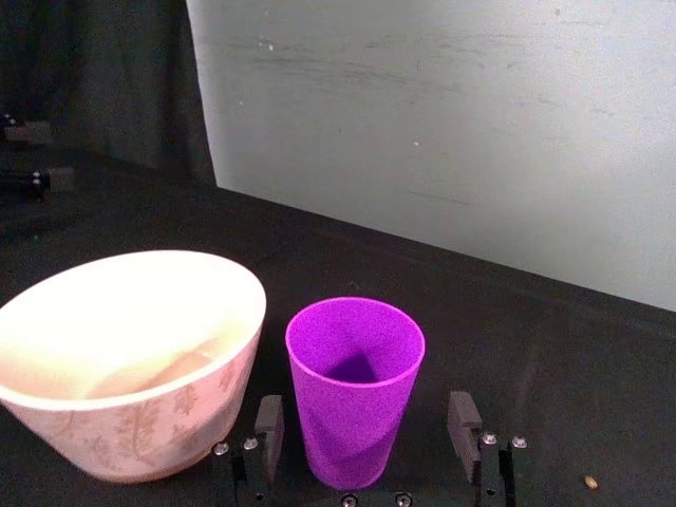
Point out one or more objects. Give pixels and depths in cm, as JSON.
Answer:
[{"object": "cup", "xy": [355, 386], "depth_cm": 16.3}]

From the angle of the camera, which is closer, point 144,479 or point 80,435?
point 80,435

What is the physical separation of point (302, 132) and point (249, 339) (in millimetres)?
711

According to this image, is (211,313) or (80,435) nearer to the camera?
(80,435)

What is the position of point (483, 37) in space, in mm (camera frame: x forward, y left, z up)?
(621, -220, 326)

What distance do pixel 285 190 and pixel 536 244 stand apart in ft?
1.713

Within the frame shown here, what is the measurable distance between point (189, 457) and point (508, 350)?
23.2cm

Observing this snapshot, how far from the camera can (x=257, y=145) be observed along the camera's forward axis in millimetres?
923

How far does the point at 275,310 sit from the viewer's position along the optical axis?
35.1cm

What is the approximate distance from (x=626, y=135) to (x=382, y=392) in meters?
0.608

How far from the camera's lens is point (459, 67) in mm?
653

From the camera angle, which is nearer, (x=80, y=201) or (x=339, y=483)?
(x=339, y=483)

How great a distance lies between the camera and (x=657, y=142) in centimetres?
56.3

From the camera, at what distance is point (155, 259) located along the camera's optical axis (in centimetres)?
27.2

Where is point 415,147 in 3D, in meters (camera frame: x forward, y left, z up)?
(0.739, -0.140, 0.190)

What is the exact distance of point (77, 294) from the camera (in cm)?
24.6

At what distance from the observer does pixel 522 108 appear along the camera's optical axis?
0.630 metres

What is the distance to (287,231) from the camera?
48.3 cm
